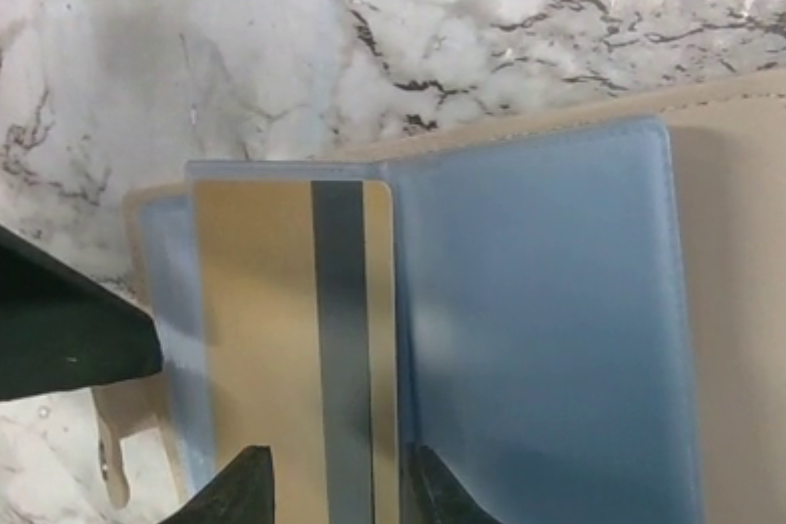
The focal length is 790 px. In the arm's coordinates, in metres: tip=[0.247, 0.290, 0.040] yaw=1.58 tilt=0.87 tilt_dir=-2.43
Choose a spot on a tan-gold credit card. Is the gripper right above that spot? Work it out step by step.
Tan-gold credit card: pixel (293, 253)
Going straight down, the gripper lands at: (385, 440)
Gap right in the image ≈ -0.022 m
Gap up in the image ≈ 0.037 m
Image right, in the arm's axes = (cos(yaw), sin(yaw)) = (cos(1.58), sin(1.58)) = (-0.009, 1.000)
Image up, in the arm's axes = (-sin(yaw), cos(yaw)) = (-1.000, -0.009)
Move = gap right · image right + gap up · image up = -0.022 · (-0.009, 1.000) + 0.037 · (-1.000, -0.009) = (-0.037, -0.022) m
Target = tip + move = (0.247, 0.290) + (-0.037, -0.022) = (0.210, 0.268) m
Distance to move = √((-0.037)² + (-0.022)²) = 0.043 m
Lined up (within 0.02 m)? 0.043 ≥ 0.02, so no
